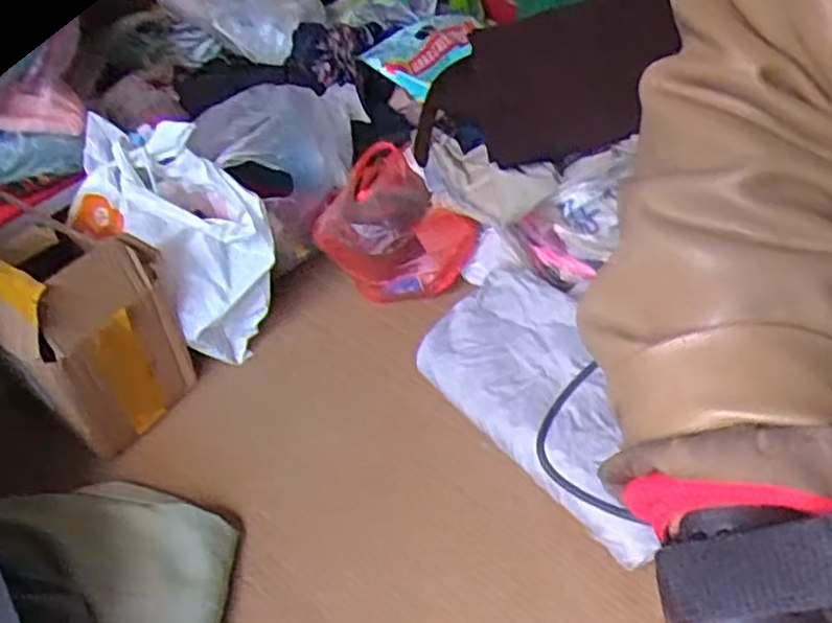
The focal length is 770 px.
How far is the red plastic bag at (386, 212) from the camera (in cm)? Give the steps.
Opposite edges: (350, 172), (460, 277)
Actual size ≈ 18.9 cm
Size in pixels = √((460 - 350)² + (277 - 172)²) = 152 px
Distance from the camera = focal length · actual size / size in pixels = 770 · 18.9 / 152 = 95.7 cm
